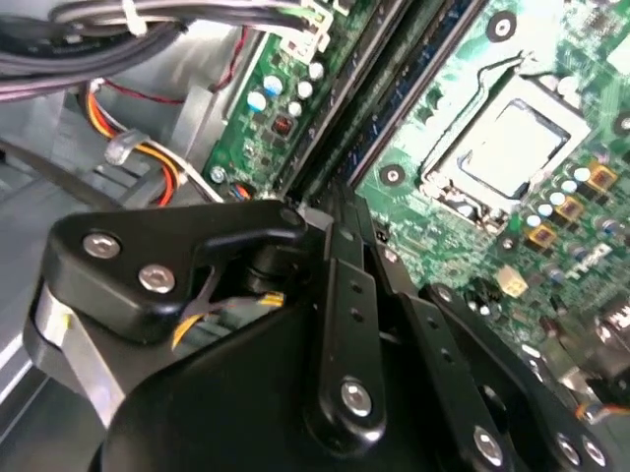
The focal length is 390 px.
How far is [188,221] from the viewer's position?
94mm

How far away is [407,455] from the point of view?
6.6cm

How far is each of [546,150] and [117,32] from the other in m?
0.176

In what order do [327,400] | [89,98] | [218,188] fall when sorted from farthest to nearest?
[218,188]
[89,98]
[327,400]

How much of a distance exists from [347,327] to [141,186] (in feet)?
0.380

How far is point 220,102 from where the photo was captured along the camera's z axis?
0.184 meters

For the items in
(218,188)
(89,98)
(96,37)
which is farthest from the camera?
(218,188)

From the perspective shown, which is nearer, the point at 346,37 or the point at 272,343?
the point at 272,343

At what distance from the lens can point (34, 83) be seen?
4.39 inches

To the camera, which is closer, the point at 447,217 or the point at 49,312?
the point at 49,312

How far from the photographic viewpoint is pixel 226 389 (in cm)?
6.3

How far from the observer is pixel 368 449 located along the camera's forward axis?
0.208ft

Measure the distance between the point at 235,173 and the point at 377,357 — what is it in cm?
13.8

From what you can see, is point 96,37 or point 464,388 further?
point 96,37

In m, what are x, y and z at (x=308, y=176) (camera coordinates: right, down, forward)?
(-0.002, -0.027, 0.187)

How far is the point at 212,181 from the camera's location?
0.194 m

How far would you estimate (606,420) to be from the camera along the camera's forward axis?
0.210 meters

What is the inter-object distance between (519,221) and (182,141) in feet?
0.573

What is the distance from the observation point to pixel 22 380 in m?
0.135

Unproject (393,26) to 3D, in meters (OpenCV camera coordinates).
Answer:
(0.031, -0.080, 0.150)

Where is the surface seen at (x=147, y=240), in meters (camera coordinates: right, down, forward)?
(-0.035, 0.002, 0.082)

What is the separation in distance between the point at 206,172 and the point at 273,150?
1.42 inches
